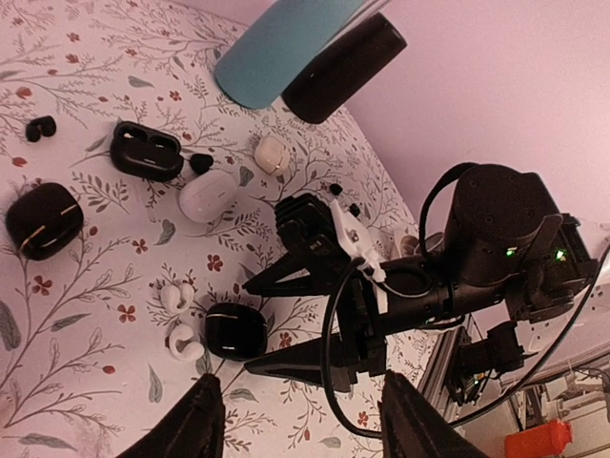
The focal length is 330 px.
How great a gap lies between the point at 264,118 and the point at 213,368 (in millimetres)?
342

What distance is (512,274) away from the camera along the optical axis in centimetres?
20.3

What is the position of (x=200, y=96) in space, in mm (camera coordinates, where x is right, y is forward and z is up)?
(-123, 364, 156)

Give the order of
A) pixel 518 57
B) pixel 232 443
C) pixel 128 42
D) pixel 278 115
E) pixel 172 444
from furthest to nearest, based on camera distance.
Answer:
pixel 518 57
pixel 278 115
pixel 128 42
pixel 232 443
pixel 172 444

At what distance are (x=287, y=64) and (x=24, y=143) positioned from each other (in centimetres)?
30.4

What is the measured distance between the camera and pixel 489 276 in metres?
0.18

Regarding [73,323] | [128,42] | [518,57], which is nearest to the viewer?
[73,323]

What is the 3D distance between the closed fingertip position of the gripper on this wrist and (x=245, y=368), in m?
0.14

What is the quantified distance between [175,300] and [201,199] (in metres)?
0.09

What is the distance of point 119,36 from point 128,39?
0.47 inches

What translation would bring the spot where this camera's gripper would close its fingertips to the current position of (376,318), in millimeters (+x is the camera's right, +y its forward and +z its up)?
(49, 109, -9)

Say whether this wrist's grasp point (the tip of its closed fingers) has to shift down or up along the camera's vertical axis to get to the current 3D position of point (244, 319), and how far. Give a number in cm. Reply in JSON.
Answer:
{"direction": "down", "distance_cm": 2.1}

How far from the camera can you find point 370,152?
69.9cm

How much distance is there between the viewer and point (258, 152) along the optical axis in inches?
14.66

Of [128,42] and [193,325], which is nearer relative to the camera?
[193,325]

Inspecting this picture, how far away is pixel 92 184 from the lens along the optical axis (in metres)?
0.22

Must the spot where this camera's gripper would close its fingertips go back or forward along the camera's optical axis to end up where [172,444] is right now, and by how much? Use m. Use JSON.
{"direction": "back", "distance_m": 0.037}

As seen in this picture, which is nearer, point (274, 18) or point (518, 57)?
point (274, 18)

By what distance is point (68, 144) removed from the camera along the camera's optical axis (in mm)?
212

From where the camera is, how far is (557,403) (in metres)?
0.91

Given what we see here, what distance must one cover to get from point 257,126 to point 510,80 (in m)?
0.56

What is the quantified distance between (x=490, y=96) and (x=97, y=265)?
0.75 m

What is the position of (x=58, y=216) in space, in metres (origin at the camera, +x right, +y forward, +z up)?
(-0.154, 0.167, 0.005)

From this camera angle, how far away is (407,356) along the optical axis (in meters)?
0.42

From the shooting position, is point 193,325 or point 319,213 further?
point 193,325

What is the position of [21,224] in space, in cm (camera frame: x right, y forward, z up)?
(-17.0, 14.7, 0.0)

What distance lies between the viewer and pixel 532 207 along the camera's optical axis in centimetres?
15.6
